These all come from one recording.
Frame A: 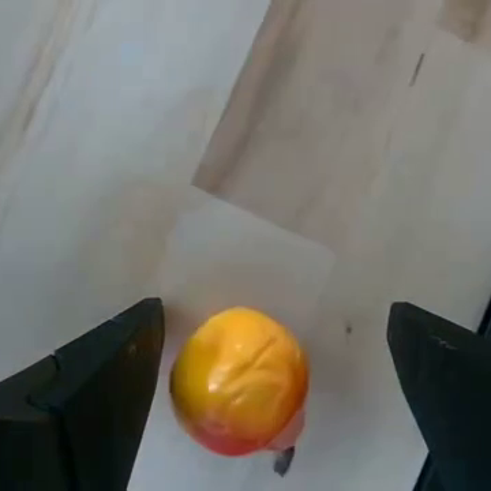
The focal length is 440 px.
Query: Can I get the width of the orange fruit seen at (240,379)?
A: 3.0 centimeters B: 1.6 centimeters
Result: A
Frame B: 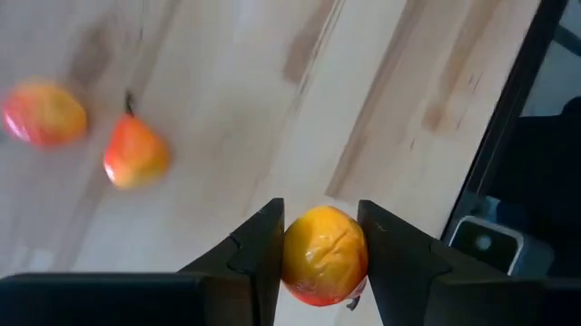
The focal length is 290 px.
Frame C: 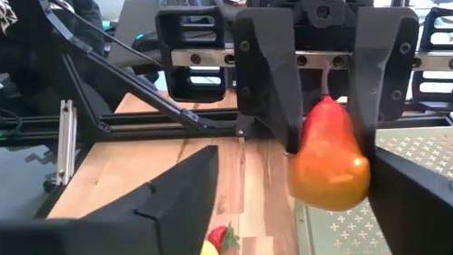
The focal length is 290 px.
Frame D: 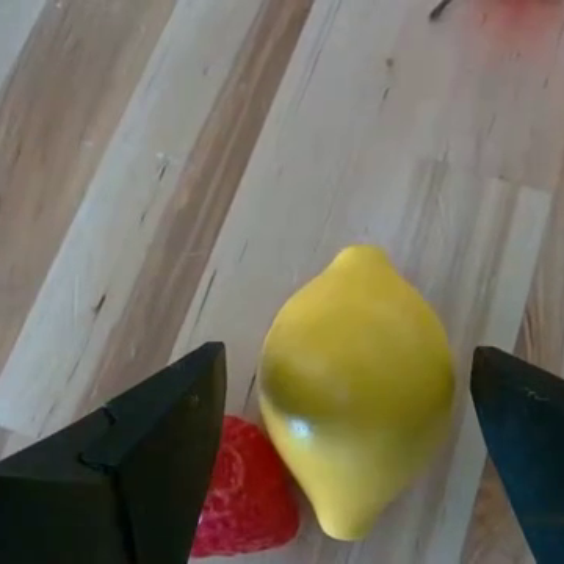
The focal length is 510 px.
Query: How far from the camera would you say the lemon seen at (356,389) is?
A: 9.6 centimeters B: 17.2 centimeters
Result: A
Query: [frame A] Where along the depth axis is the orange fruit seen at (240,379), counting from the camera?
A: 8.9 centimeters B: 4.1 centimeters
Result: A
